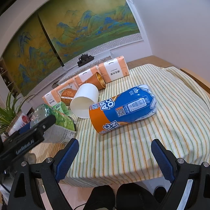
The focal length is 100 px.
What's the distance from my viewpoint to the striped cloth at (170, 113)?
17 centimeters
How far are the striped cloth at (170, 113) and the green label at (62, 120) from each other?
23 centimeters
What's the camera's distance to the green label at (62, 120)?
21 centimeters
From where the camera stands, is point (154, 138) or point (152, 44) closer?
point (154, 138)
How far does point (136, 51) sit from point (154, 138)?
174 centimeters
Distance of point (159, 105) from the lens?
20 centimeters
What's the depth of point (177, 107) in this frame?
18 centimeters
